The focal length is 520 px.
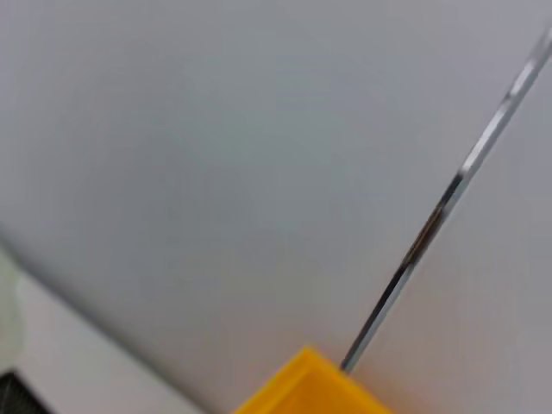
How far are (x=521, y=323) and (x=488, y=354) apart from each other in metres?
0.029

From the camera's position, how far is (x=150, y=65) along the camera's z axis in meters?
0.375

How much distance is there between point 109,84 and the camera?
0.394m

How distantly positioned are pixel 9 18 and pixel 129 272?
22.3cm

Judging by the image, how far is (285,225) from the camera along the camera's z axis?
0.361 meters

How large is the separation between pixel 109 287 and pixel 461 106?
0.319 m

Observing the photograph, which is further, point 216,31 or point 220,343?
point 220,343

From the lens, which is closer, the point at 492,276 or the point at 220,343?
the point at 492,276

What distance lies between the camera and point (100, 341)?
426 mm

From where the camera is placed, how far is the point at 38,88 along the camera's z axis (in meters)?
0.424

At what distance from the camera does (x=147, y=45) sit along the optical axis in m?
0.371

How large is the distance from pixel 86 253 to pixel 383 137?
0.278 m

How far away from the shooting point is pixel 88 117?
411 millimetres

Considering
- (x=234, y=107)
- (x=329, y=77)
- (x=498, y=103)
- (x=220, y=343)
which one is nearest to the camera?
(x=498, y=103)

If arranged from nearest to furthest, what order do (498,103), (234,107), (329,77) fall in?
1. (498,103)
2. (329,77)
3. (234,107)

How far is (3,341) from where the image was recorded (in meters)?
0.344

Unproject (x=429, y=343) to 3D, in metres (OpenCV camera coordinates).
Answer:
(0.095, 0.087, 0.339)

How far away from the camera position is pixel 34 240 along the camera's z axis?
0.475 metres

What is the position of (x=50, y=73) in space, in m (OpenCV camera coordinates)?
(-0.182, -0.106, 0.414)

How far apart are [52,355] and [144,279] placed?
0.284 feet

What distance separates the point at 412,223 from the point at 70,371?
271 mm

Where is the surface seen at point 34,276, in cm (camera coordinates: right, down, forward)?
(-21.8, 6.0, 46.4)
